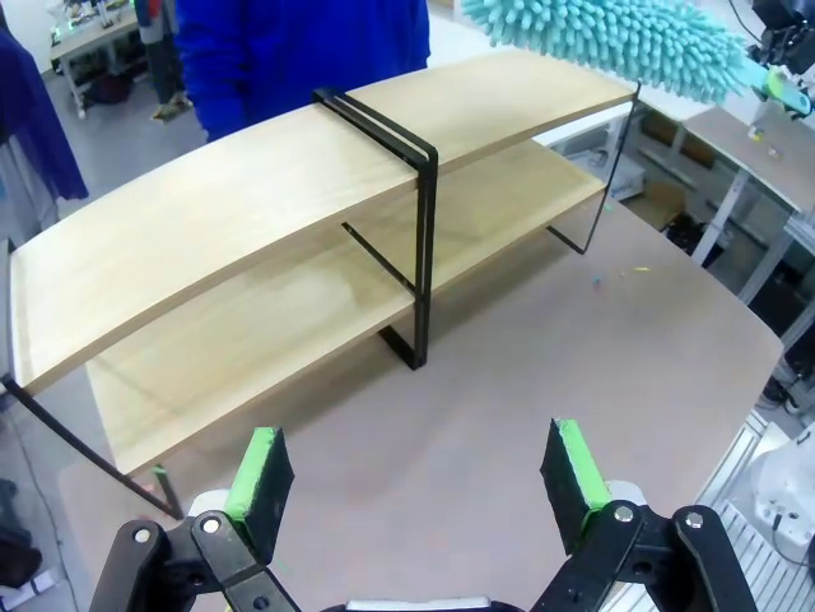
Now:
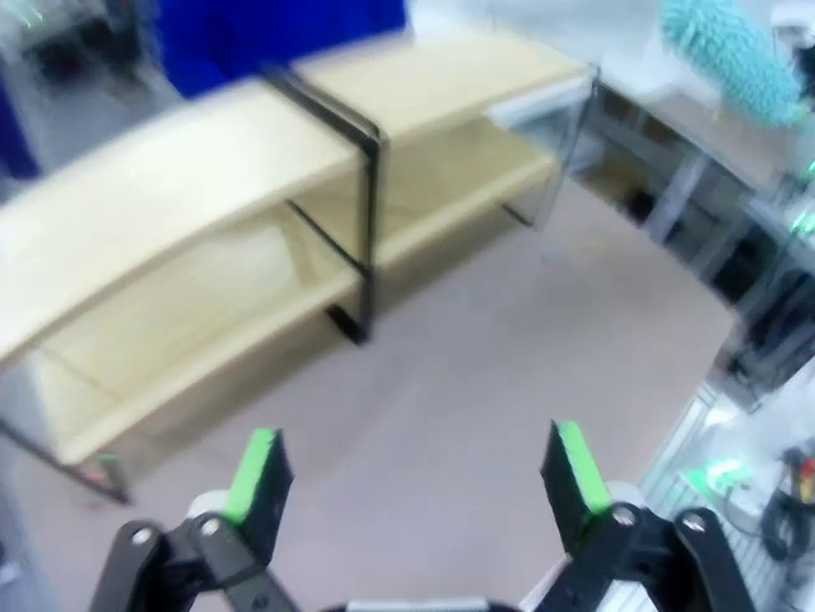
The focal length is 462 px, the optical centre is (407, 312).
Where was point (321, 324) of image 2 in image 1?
[376, 347]
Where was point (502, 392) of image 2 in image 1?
[554, 416]
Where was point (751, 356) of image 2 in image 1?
[801, 385]
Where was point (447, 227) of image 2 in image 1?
[501, 252]
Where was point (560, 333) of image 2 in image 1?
[612, 358]
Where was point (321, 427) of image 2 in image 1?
[373, 448]
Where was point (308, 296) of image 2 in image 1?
[364, 318]
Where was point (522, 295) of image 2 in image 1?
[575, 320]
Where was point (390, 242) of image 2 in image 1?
[445, 267]
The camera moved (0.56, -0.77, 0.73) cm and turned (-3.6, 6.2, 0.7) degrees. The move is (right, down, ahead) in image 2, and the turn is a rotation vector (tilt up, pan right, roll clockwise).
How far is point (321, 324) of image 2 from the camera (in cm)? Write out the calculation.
Same point in image 1: (376, 347)
Lens distortion: small
Without the rotation = (376, 347) rotated by (3.6, -6.2, -0.7) degrees = (326, 319)
Disparity in x = 326 − 321 = 5 px, too small to triangulate
Depth by eye ≈ 69.1 cm
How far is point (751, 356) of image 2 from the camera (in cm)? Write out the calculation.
Same point in image 1: (801, 385)
Lens distortion: too large to triangulate
Depth by eye ≈ 162.2 cm
